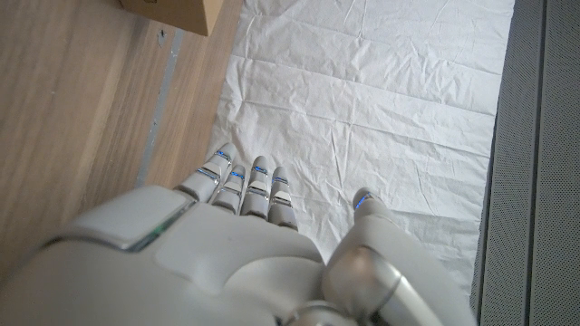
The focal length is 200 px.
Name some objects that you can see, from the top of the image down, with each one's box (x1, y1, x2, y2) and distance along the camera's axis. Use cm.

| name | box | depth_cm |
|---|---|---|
| white cloth sheet | [208, 0, 513, 296] | 58.4 |
| gray perforated panel | [472, 0, 543, 325] | 108.8 |

